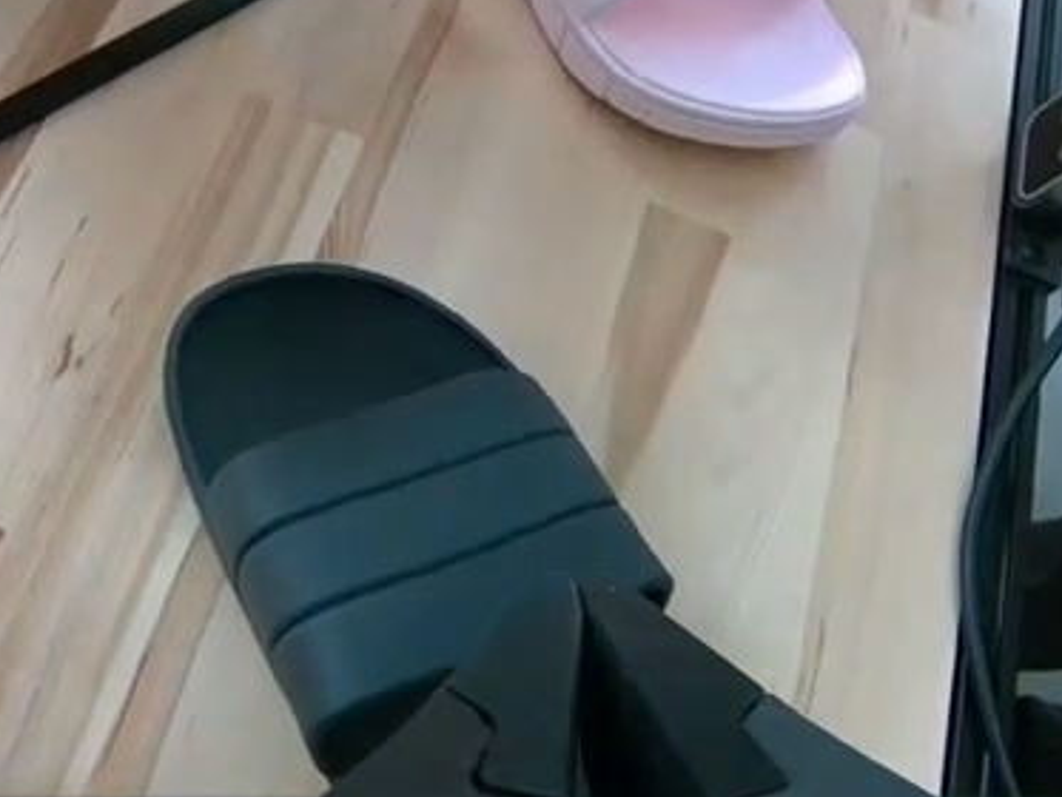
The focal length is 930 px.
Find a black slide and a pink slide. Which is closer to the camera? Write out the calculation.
Black slide: at (391, 468), depth ≈ 21.0 cm
Pink slide: at (687, 24), depth ≈ 32.2 cm
Comparison: 21.0 < 32.2
Closer to the camera: black slide
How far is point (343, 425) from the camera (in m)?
0.21
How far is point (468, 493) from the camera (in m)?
0.21
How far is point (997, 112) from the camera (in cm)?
36.6
